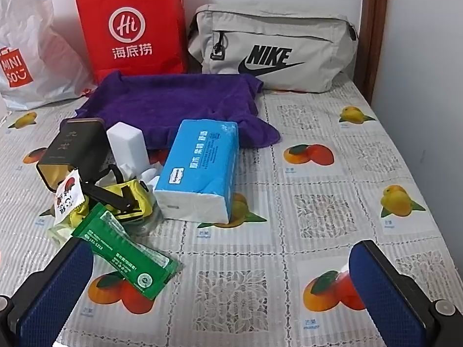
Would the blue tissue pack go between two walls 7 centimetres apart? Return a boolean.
false

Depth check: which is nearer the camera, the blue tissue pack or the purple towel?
the blue tissue pack

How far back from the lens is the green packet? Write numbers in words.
thirty-two centimetres

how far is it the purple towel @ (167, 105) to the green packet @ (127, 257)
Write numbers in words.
thirty-seven centimetres

